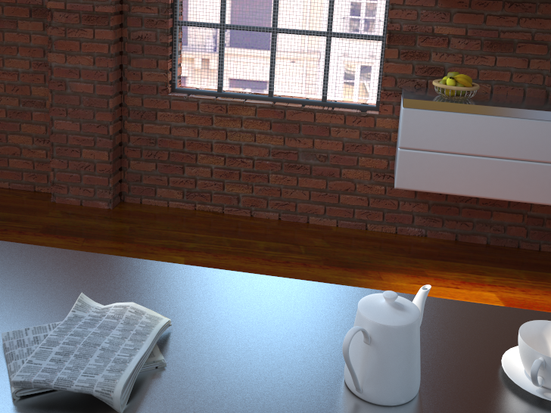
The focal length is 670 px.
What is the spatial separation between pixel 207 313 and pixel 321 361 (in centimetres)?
24

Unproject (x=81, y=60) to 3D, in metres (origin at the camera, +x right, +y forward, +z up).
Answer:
(-1.10, 3.70, 0.82)

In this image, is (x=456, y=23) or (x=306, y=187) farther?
(x=306, y=187)

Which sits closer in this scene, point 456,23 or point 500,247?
point 456,23

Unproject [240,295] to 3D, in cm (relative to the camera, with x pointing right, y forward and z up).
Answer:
(-7, 132, -17)

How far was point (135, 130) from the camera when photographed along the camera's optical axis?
155 inches

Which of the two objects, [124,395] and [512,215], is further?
[512,215]

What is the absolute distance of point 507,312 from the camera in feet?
4.31

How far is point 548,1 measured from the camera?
331 centimetres

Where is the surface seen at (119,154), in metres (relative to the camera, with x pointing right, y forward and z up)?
(-0.93, 3.99, 0.31)

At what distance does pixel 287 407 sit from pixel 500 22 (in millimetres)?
2902

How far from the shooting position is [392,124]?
3.67m

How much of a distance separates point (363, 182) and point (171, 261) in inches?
46.4

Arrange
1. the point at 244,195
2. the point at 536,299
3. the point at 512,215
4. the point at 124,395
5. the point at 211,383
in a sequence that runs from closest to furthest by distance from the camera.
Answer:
1. the point at 124,395
2. the point at 211,383
3. the point at 536,299
4. the point at 512,215
5. the point at 244,195

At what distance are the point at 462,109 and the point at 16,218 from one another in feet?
8.20

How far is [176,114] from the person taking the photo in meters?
3.87

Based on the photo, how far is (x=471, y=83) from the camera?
11.0 feet

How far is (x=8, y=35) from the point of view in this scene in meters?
3.86

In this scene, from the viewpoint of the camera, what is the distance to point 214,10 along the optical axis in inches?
275

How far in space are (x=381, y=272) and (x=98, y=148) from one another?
1.76m

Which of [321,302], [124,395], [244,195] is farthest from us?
[244,195]

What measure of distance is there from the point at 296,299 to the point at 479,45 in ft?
8.45

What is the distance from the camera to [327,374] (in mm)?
1107
